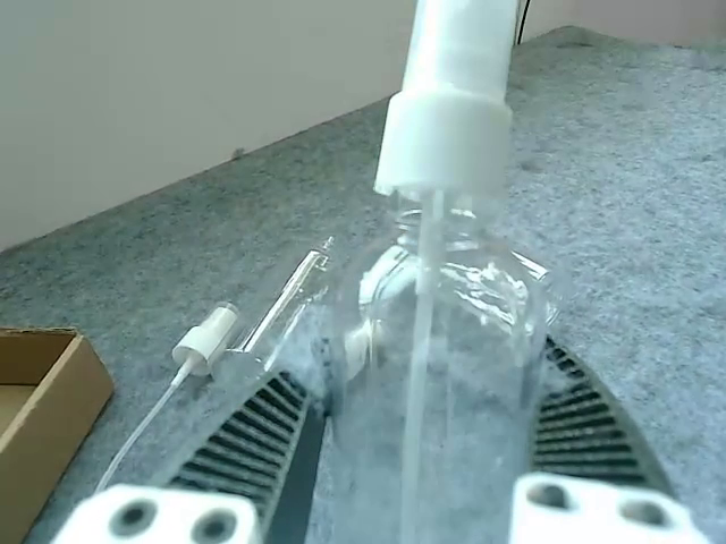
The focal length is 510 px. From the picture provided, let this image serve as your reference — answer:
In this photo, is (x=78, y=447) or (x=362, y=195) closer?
(x=78, y=447)

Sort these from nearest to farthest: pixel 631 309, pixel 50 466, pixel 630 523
pixel 630 523, pixel 50 466, pixel 631 309

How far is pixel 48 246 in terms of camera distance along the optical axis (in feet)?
1.326

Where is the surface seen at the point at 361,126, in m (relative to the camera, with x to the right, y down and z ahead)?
(-0.001, -0.145, 0.506)

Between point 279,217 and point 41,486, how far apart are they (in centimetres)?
23.2

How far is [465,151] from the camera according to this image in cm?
8.4

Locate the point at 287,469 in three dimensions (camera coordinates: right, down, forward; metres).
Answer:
(-0.013, 0.034, 0.089)

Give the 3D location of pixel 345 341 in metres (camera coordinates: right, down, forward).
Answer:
(-0.003, 0.013, 0.099)

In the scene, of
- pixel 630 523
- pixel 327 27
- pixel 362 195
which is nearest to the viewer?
pixel 630 523

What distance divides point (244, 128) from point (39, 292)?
22.6 centimetres

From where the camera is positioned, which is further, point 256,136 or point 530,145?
point 256,136

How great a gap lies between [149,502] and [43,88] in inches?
15.77

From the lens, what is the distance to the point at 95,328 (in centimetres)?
32.0

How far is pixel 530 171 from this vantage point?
0.399m

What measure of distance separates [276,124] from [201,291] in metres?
0.229

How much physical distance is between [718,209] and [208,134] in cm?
40.2

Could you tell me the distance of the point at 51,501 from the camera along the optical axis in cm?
23.0

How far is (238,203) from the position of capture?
417mm

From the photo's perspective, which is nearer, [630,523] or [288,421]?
[630,523]

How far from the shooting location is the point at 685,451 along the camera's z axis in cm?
21.0

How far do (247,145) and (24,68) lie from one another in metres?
0.185

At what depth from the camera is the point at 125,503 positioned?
7.5 centimetres

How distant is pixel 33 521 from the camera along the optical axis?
0.219 meters
